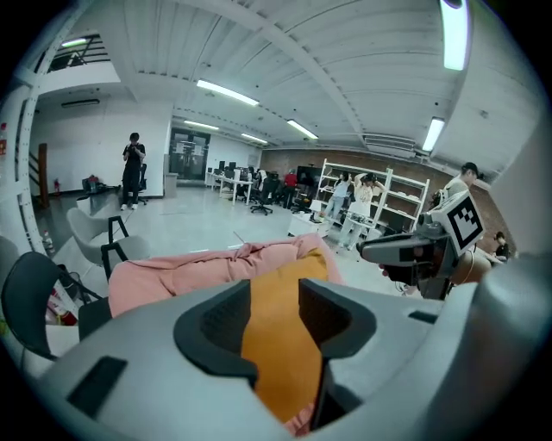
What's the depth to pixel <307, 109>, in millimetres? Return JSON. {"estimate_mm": 2578}
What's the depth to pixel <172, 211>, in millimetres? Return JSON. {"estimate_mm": 2470}
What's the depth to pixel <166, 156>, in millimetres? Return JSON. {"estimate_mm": 2883}
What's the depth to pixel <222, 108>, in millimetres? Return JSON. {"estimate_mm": 3001}
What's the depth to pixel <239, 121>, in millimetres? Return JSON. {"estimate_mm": 3947}
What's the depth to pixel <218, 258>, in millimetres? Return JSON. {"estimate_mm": 297}
